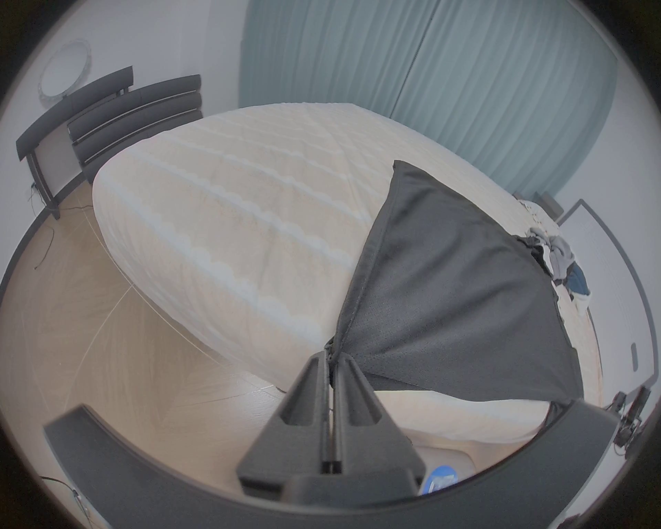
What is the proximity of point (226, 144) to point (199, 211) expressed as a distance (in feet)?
0.65

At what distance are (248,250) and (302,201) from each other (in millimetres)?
93

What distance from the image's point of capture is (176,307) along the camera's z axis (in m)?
0.17

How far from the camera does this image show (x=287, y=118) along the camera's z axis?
42.1 centimetres

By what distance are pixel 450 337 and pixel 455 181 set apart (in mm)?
527

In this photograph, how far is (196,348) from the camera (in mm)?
423

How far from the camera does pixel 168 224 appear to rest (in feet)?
0.48

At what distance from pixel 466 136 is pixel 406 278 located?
166.8cm

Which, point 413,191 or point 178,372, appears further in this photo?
point 178,372

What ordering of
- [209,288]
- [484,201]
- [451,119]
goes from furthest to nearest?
[451,119], [484,201], [209,288]

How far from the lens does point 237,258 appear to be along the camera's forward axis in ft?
0.49

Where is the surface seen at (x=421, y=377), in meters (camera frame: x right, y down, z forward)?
(0.079, 0.097, 0.128)

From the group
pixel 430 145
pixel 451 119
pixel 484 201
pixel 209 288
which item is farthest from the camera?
pixel 451 119

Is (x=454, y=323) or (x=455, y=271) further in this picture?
(x=455, y=271)

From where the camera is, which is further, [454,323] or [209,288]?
[454,323]

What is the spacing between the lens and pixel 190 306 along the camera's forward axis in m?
0.15

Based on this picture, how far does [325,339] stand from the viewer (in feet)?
0.44

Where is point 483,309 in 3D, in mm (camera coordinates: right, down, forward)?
(195, 56, 178)

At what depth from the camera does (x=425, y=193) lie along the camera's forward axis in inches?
11.28

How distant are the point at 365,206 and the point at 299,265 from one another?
0.13 m

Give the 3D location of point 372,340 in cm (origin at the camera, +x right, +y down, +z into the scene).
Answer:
(3.5, 6.0, 13.4)

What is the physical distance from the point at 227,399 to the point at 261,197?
52.1 cm

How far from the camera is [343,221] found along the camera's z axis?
206 mm
